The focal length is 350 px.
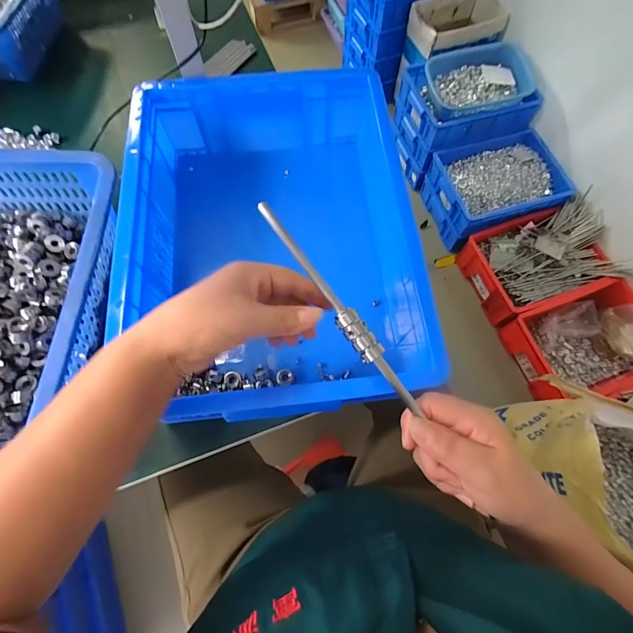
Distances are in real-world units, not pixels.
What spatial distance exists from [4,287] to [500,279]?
1.274 metres

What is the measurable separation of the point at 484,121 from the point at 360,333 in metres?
1.348

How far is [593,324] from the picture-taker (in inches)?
48.19

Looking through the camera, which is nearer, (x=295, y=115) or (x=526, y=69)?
(x=295, y=115)

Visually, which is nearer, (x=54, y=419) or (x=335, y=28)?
(x=54, y=419)

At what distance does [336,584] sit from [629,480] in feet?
2.915

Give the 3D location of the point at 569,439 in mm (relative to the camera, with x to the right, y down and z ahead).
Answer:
(436, 213, 603)

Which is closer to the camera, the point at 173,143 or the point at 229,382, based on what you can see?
the point at 229,382

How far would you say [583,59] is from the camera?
1.201 m

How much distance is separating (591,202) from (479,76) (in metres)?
0.626

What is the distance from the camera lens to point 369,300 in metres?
0.440

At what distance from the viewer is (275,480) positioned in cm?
59.9

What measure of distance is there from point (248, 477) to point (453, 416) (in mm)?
456

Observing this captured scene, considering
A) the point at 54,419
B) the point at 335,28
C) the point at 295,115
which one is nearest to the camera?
the point at 54,419

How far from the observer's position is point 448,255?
1377mm

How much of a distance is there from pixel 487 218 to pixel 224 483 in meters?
1.193

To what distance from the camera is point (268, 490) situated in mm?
581

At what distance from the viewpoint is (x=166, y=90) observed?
0.438m

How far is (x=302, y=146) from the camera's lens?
523 millimetres

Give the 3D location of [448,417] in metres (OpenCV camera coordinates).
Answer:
(0.101, 0.077, 0.267)

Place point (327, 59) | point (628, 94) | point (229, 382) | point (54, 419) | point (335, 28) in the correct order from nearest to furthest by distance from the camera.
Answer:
point (54, 419)
point (229, 382)
point (628, 94)
point (335, 28)
point (327, 59)

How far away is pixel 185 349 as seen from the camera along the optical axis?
232mm

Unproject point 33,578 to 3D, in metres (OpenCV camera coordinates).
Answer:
(-0.178, 0.164, 0.219)
